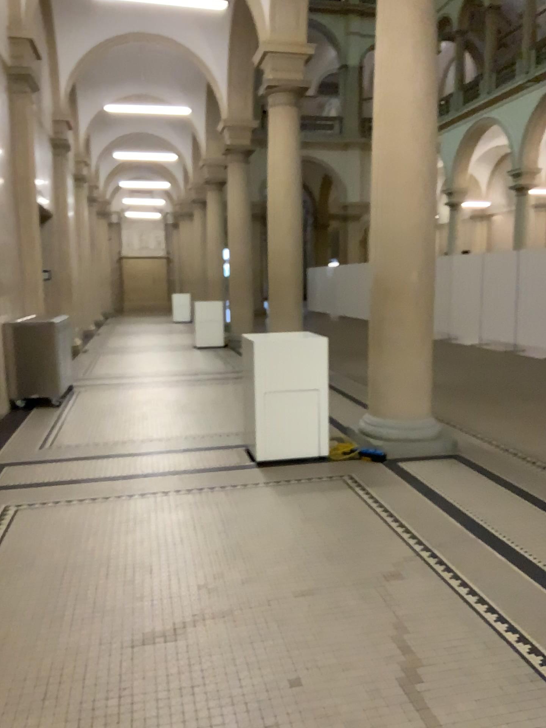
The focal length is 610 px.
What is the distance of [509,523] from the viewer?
362cm

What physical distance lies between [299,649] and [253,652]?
0.60 feet

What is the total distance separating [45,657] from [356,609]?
1304 millimetres

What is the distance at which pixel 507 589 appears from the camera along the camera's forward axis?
2874 mm

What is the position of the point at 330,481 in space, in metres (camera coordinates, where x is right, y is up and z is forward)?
(0.41, -0.85, 4.42)

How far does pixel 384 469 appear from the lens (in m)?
4.64

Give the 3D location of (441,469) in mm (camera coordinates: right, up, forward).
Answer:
(1258, -791, 4578)

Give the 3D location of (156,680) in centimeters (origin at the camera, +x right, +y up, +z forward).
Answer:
(-43, -117, 228)

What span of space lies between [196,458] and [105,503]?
1013 millimetres

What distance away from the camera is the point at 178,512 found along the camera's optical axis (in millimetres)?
3877

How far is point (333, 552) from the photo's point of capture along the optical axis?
10.8ft

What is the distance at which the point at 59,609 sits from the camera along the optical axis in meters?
2.77

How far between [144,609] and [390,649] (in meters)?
1.09

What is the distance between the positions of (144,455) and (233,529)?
1558 mm

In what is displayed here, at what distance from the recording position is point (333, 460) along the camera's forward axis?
4868 mm

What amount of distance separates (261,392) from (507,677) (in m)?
2.87

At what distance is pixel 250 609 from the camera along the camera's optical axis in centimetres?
274

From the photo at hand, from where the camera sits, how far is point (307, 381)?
16.0ft
